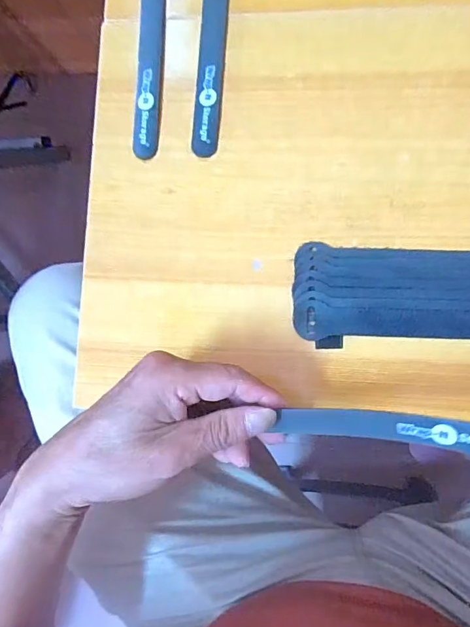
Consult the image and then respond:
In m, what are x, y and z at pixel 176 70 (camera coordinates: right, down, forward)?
(-0.041, -0.178, 0.370)

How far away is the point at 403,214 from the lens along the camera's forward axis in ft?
1.038

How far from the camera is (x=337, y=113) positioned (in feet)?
1.121

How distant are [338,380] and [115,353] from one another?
16.7 cm

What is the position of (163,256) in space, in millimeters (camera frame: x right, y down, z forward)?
(-52, -40, 351)

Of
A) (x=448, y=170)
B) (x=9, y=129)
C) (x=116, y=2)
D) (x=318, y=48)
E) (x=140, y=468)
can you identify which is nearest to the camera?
(x=140, y=468)

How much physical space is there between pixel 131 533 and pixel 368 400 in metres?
0.231

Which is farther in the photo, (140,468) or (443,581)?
(443,581)

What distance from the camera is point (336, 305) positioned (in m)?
0.311

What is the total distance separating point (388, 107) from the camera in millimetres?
332

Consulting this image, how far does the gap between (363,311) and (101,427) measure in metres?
0.184

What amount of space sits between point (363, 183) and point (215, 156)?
4.37 inches

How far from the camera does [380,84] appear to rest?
0.336m

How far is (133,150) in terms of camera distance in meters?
0.369

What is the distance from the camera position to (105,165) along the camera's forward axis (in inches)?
14.71

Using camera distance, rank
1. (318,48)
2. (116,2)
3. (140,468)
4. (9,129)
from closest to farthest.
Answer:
(140,468) → (318,48) → (116,2) → (9,129)

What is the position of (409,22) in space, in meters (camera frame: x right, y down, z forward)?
(0.125, -0.202, 0.336)

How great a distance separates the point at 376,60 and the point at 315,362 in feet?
0.721

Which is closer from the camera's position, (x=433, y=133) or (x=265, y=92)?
(x=433, y=133)

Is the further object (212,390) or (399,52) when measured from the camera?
(399,52)

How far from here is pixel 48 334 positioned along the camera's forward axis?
0.402 meters

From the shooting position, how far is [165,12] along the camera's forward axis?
38.1 centimetres

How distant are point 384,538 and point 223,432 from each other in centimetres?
24.0
